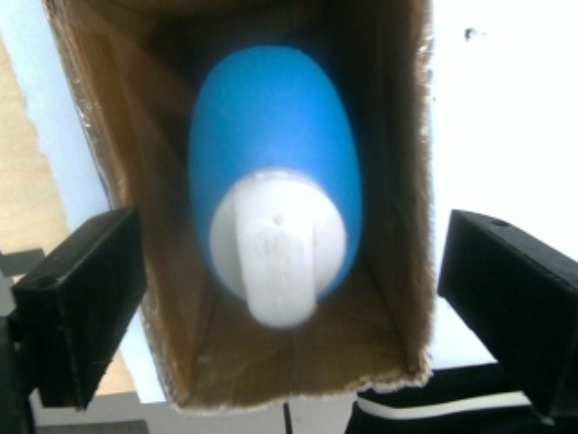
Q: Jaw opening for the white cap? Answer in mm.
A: 32 millimetres
